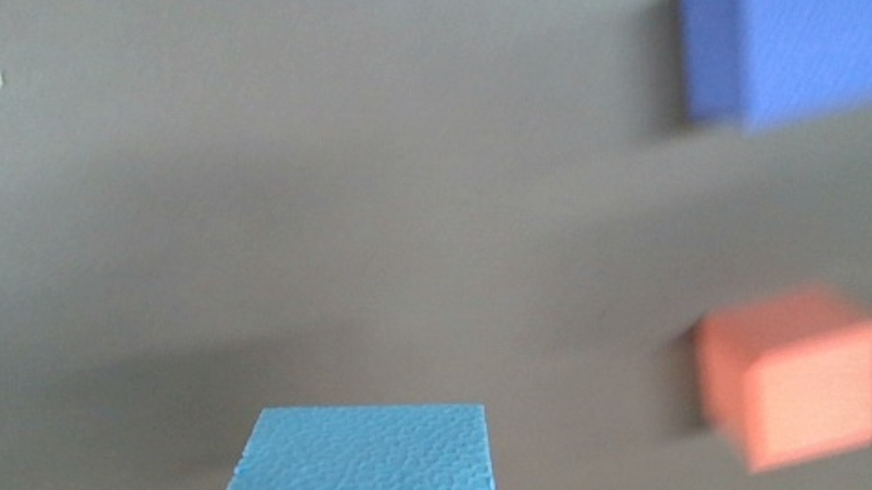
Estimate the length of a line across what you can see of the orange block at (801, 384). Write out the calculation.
Real size: about 8.6 cm
Edge pixels: (780, 297), (818, 455)
Size in pixels = sqrt((818 - 780)^2 + (455 - 297)^2) = 163 px
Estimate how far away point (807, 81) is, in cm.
27.9
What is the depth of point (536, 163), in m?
0.347
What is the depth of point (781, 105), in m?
0.282
